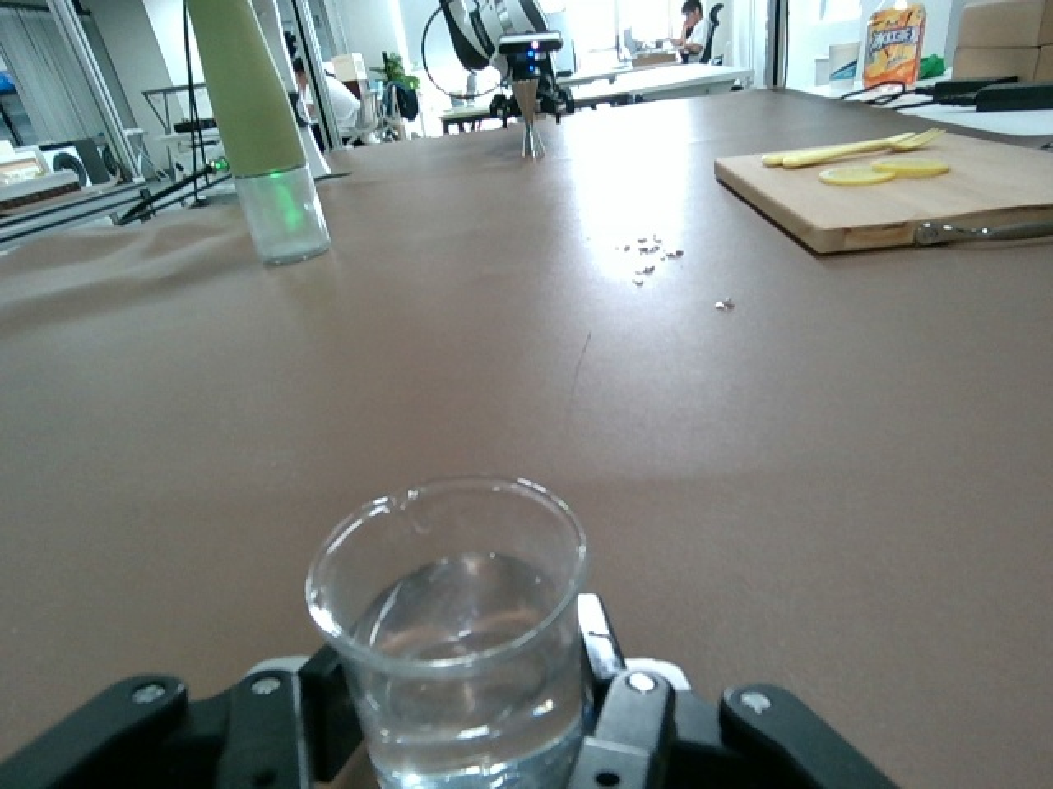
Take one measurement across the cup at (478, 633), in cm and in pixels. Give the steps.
Actual size ≈ 4.9 cm
Endpoints: (321, 635), (578, 632)
Apparent size = √((578 - 321)² + (635 - 632)²) = 257 px
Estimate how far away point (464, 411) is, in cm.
29.8
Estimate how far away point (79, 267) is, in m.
0.70
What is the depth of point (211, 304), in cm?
52.0
